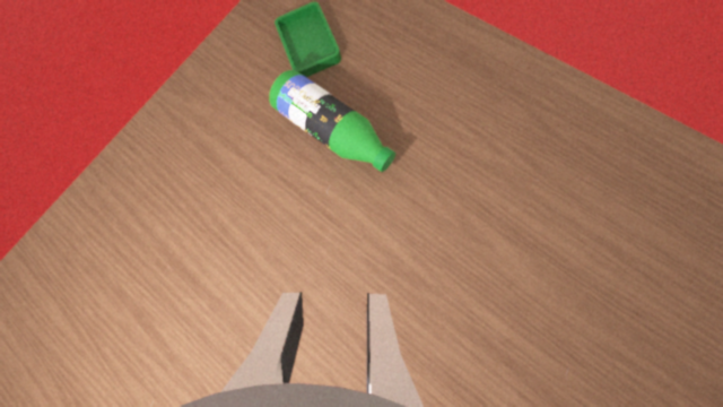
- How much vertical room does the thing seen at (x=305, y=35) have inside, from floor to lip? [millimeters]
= 13
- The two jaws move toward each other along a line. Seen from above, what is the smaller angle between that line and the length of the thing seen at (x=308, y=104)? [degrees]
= 38
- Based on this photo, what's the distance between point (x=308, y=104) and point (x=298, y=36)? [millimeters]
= 163
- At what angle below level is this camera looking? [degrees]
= 74
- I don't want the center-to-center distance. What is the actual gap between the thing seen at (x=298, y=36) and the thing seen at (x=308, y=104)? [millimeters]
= 15
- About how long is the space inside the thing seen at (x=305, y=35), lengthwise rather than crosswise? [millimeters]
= 96
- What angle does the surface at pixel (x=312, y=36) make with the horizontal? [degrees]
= 0
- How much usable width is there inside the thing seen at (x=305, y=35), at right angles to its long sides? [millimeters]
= 64
